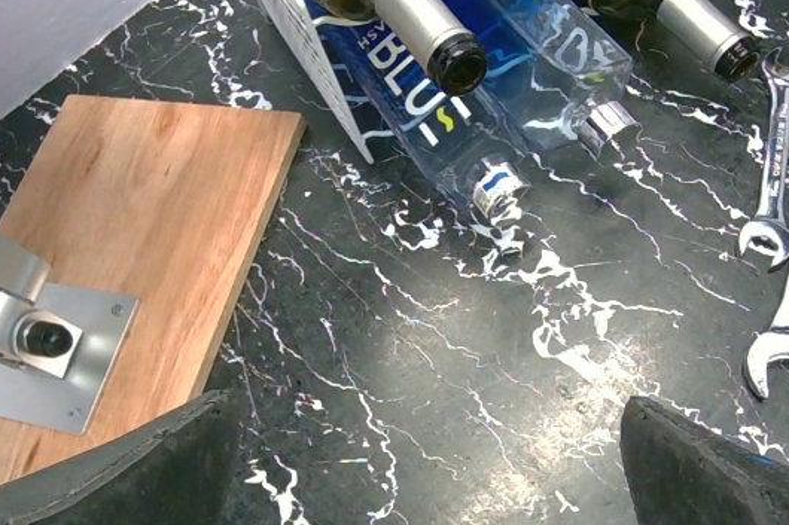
The small labelled bottle at (447, 51) is the destination. Which way should the wooden board at (140, 207) be pushed: left or right?
1) left
2) right
Answer: 2
camera fixed. does the metal bracket at (17, 393) move left or right to get centred horizontally?
1) left
2) right
Answer: 2
To bring the blue bottle at (451, 131) to the wooden board at (140, 207), should the robot move it toward the left or the right side of the image?
1) right
2) left
Answer: 2
With respect to the wooden board at (140, 207), where is the small labelled bottle at (447, 51) in depth from the camera: closer or farther?
1) farther
2) closer
Answer: 2
Toward the small labelled bottle at (447, 51), does the wooden board at (140, 207) need to move up or down in the image?
1) up
2) down
Answer: 1
Advancing 100 mm: do the gripper fingertips pass the metal bracket at (17, 393)?
1) No
2) Yes
Answer: 1
